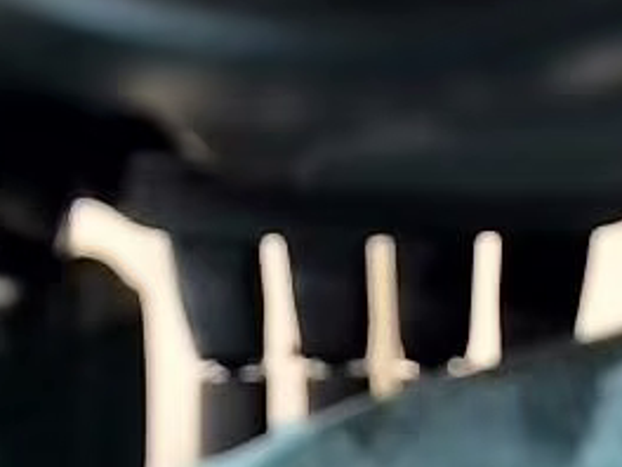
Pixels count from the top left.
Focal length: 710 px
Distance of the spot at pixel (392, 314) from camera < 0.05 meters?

no

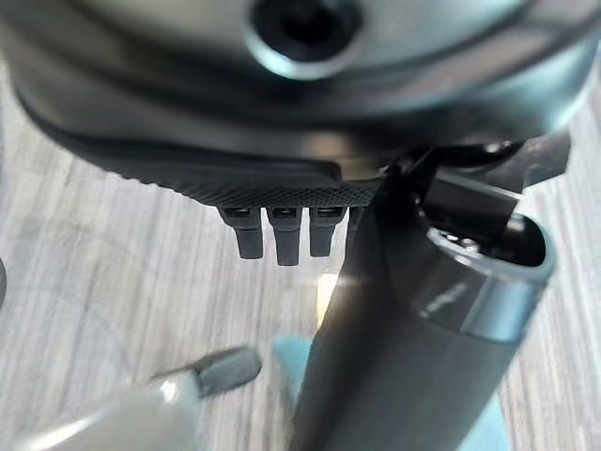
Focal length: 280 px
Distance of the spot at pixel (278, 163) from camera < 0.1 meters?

yes

